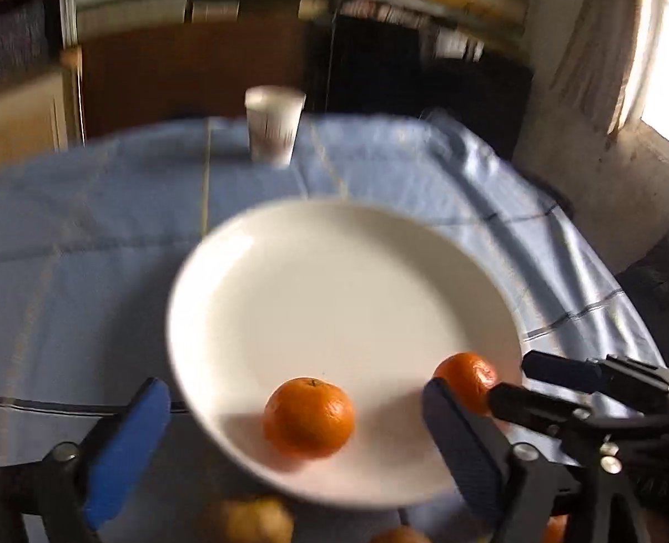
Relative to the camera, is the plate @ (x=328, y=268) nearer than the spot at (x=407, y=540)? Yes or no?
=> no
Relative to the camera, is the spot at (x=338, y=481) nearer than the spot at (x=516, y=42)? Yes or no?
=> yes
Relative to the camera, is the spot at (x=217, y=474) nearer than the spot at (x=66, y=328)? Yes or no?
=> yes
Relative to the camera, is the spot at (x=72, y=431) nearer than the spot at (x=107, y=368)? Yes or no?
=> yes
